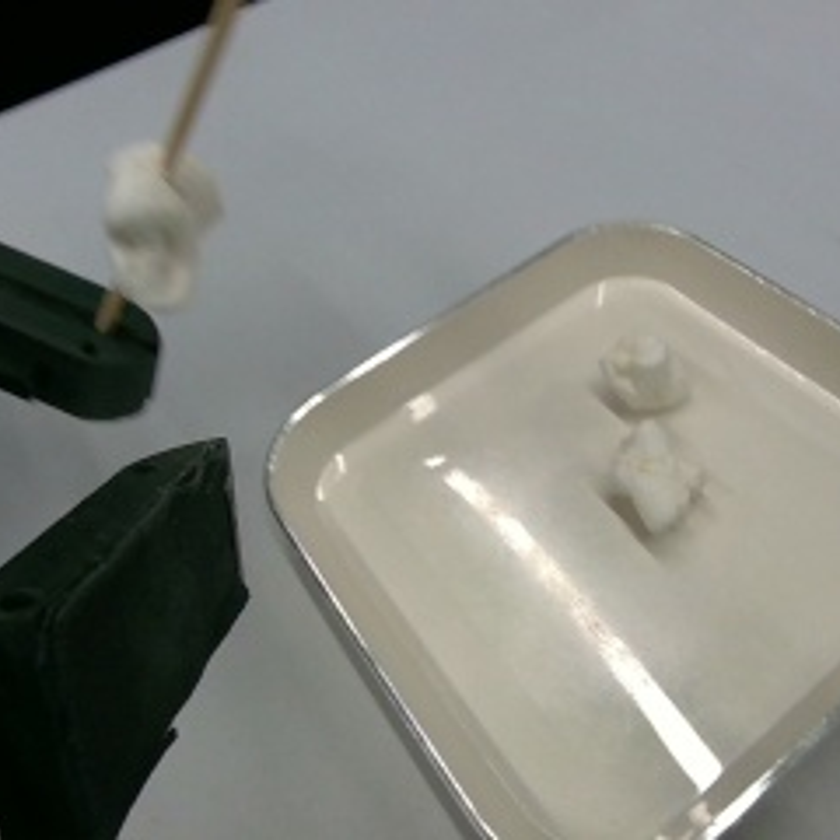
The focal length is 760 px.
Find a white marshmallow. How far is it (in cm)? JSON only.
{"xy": [162, 211], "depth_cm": 11.3}
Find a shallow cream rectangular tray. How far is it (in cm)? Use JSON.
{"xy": [610, 666], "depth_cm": 17.5}
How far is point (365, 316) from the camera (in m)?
0.268
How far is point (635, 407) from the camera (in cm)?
21.2
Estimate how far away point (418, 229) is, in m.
0.294
